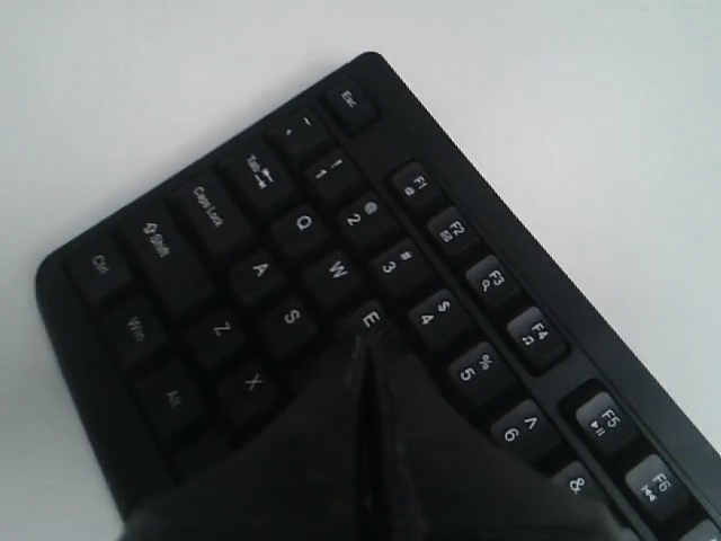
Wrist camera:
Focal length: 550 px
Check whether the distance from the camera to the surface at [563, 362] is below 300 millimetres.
yes
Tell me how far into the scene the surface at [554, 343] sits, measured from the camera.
approx. 156 millimetres
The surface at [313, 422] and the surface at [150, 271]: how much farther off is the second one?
approx. 92 millimetres
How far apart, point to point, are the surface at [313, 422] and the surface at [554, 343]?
approx. 98 millimetres
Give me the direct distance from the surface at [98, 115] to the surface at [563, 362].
approx. 181 millimetres
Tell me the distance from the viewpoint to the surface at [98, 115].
approx. 208 millimetres
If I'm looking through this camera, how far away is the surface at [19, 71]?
approx. 216 millimetres
